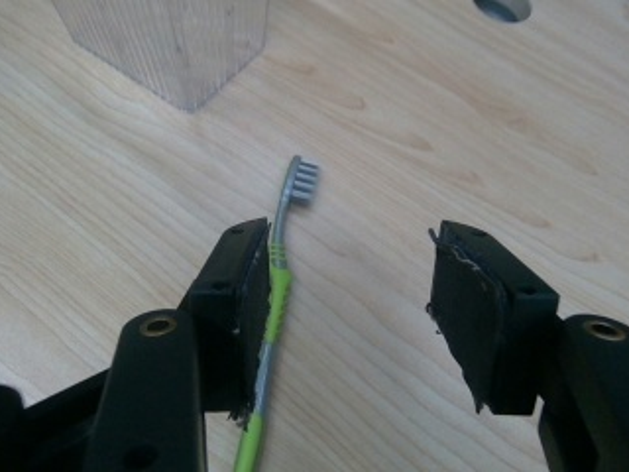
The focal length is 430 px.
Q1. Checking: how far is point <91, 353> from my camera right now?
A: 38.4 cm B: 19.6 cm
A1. B

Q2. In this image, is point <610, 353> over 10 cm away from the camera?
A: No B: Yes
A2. A

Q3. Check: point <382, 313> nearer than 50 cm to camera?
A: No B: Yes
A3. B

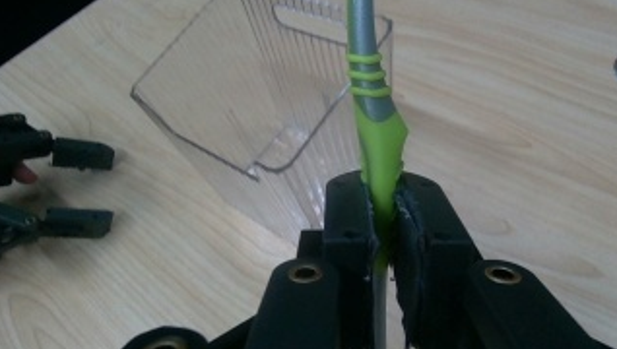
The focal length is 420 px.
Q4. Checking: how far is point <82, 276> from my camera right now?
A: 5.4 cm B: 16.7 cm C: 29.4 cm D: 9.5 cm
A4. C

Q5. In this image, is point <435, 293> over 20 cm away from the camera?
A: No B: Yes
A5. A

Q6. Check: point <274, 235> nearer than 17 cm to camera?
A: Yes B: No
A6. B

